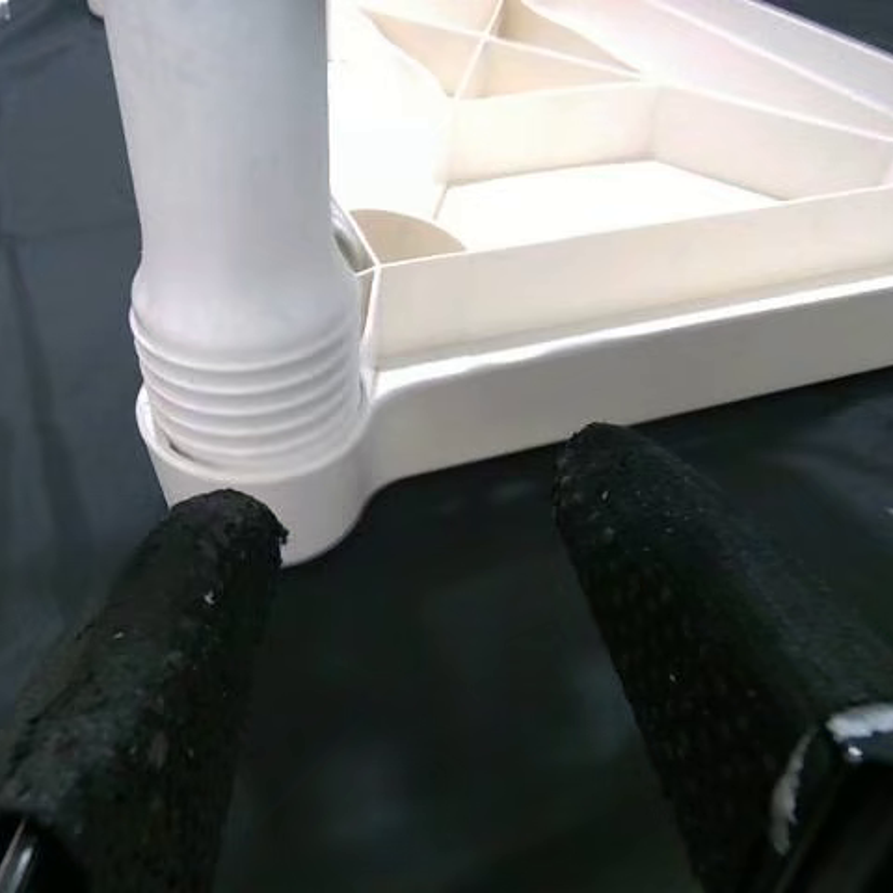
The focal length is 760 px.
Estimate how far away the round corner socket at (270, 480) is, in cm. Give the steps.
Actual size ~ 5.4 cm
Edges: (154, 470), (369, 490)
Size in the image = sqrt((369 - 154)**2 + (490 - 470)**2) = 216 px
Distance = focal length * actual size / size in the image = 760 * 5.4 / 216 = 19.0 cm
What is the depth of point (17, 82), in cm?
42.1
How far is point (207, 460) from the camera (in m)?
0.17
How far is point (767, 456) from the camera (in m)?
0.23
